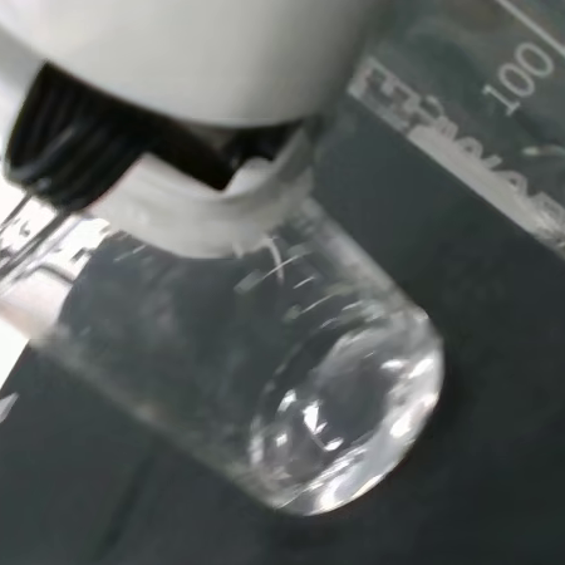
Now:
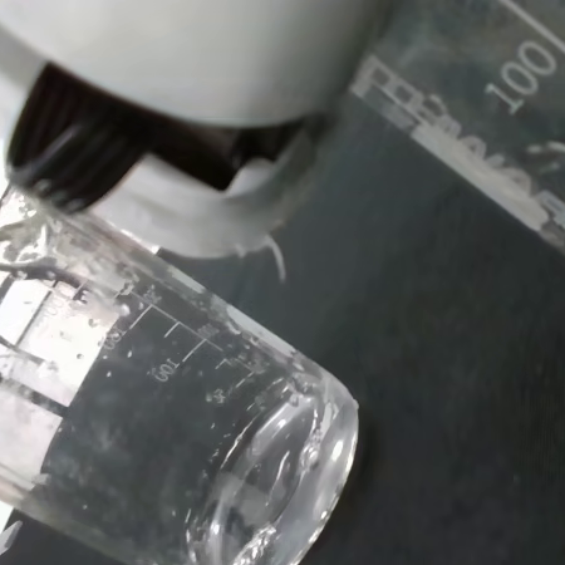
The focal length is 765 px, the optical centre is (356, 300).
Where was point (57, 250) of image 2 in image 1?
hidden
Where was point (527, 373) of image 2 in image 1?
out of view
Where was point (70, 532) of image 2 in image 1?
[178, 431]
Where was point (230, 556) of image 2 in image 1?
[316, 470]
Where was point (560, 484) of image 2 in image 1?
out of view
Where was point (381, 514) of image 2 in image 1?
[472, 453]
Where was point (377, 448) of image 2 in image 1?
[463, 390]
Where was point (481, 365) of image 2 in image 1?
out of view
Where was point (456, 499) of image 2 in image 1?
[561, 452]
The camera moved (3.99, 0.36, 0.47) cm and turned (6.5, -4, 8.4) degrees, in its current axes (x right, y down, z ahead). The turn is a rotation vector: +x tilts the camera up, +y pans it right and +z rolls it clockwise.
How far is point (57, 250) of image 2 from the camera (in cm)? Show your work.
In image 1: hidden, so can't triangulate
Estimated depth ≈ 15.5 cm
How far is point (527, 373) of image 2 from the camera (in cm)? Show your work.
In image 1: out of view, so can't triangulate
Estimated depth ≈ 15.4 cm
